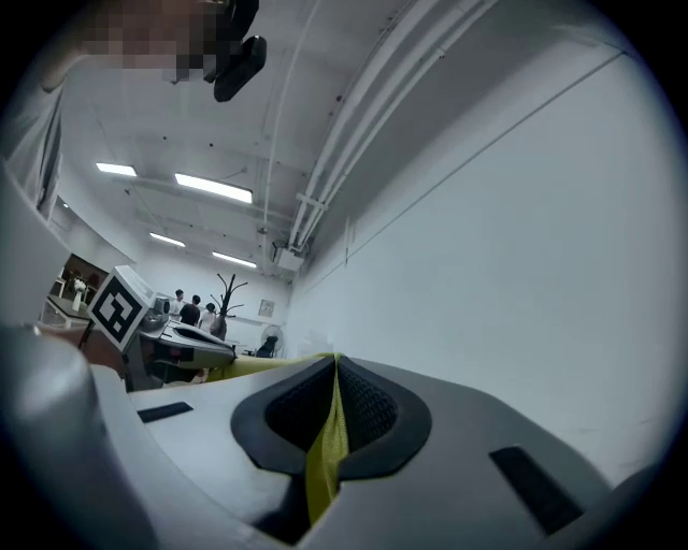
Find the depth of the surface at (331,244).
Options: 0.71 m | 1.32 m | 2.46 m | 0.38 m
2.46 m
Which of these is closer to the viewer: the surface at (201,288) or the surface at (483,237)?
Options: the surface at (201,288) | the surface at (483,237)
the surface at (483,237)
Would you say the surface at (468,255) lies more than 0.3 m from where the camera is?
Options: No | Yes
Yes
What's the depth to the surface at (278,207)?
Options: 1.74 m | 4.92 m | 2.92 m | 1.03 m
2.92 m
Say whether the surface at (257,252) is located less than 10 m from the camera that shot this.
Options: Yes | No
Yes
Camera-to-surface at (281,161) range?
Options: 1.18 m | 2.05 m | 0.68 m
2.05 m
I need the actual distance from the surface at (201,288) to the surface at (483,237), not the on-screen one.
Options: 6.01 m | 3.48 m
6.01 m
